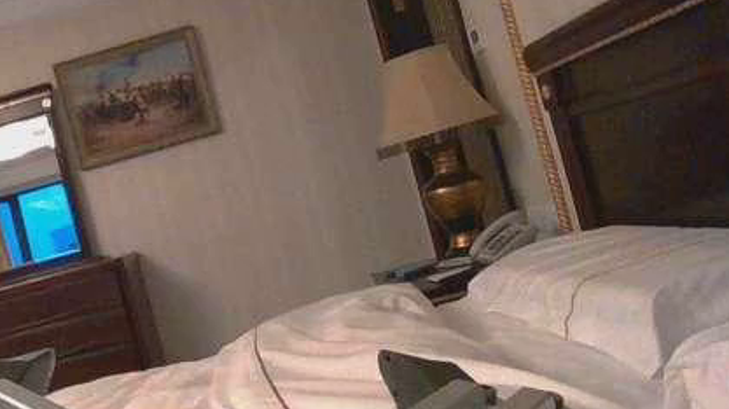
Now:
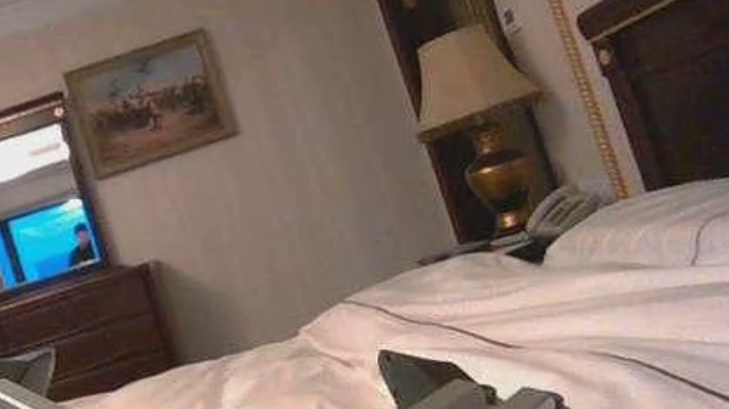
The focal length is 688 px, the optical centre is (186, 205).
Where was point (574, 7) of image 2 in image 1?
[525, 37]
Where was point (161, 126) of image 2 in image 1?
[147, 121]
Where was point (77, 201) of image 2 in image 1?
[62, 191]
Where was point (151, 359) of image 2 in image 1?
[120, 350]
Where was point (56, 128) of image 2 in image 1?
[43, 119]
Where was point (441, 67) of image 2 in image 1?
[400, 86]
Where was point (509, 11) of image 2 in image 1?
[475, 31]
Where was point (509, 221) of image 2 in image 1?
[462, 241]
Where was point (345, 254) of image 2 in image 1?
[322, 255]
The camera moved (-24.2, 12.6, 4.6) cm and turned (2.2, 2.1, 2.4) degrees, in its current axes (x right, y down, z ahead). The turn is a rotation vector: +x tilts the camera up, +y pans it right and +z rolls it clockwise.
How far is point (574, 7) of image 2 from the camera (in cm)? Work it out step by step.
In image 1: (525, 37)
Lens distortion: small
Without the rotation = (525, 37) rotated by (-2.2, -2.1, -2.4) degrees = (485, 54)
Parallax in x = 485 - 574 = -89 px
Pixels from centre = 485 - 186 = 299 px
Depth = (focal length · move right - pixels from centre · move ahead) / parallax = (688 · (-24.2) - 299 · 4.6) / (-89) = (-16649.6 - 1375.4) / (-89) = -18025 / (-89) = 202.5 cm
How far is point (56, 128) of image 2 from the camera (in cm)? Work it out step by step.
In image 1: (43, 119)
Lens distortion: small
Without the rotation = (43, 119) rotated by (-2.2, -2.1, -2.4) degrees = (14, 152)
Parallax in x = 14 - 56 = -42 px
Pixels from centre = 14 - 186 = -172 px
Depth = (focal length · move right - pixels from centre · move ahead) / parallax = (688 · (-24.2) - (-172) · 4.6) / (-42) = (-16649.6 - (-791.2)) / (-42) = -15858.4 / (-42) = 377.6 cm
